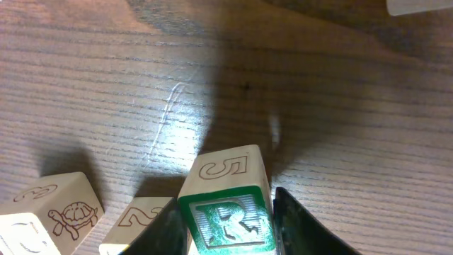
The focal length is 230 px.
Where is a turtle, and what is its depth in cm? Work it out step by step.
Pixel: (78, 216)
Endpoints: (54, 227), (96, 215)
Size in pixels = √((96 − 54)² + (227 − 215)²) = 44 px
Actual size ≈ 2.2 cm
Depth = focal length × actual size / size in pixels = 230 × 2.2 / 44 = 11.5 cm
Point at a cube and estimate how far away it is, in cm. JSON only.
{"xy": [51, 215], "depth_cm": 9.8}
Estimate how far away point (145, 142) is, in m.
0.109
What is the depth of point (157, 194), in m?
0.119
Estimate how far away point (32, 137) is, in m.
0.116
